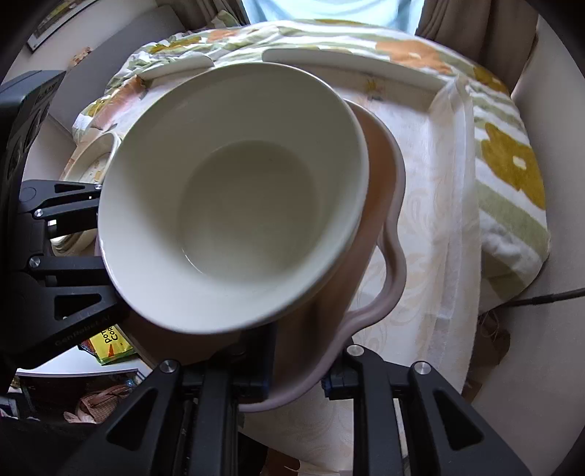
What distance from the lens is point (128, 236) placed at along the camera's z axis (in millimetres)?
81

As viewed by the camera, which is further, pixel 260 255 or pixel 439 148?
pixel 439 148

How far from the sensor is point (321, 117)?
80 mm

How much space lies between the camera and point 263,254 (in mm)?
108

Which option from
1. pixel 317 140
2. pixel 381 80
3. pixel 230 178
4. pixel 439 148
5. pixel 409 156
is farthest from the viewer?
pixel 381 80

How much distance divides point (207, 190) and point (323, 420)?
0.168 m

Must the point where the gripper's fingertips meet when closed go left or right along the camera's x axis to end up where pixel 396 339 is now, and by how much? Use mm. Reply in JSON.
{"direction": "right", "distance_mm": 72}

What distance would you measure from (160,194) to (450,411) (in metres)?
0.157

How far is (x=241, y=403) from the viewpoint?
68 millimetres

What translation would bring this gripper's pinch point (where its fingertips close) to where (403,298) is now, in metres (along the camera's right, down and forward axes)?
(0.079, -0.001, 0.018)

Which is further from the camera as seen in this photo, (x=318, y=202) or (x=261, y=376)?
(x=318, y=202)

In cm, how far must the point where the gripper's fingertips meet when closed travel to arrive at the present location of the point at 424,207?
13.3

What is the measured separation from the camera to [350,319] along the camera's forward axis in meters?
0.077

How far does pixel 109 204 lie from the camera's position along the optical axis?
7.4cm

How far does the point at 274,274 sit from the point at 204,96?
94mm

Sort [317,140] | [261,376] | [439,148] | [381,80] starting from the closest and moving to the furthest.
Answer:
[261,376] < [317,140] < [439,148] < [381,80]

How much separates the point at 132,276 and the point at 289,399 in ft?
0.249

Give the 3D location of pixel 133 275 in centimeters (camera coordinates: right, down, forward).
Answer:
(-6.3, 1.0, 7.2)

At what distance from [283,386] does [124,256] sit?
0.082 metres

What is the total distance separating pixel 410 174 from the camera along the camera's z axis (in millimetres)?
176

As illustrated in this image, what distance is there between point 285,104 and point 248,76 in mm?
23

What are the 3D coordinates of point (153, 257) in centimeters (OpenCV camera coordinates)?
(-6.5, 0.4, 8.9)

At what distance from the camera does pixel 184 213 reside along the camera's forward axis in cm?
11.3

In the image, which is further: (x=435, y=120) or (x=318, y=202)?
(x=435, y=120)

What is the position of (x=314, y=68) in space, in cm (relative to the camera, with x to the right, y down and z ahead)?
(3.2, -25.7, 24.3)

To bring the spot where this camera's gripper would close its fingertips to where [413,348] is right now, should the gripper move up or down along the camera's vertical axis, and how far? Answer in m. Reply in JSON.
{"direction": "down", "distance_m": 0.034}

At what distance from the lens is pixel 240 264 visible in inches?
4.22
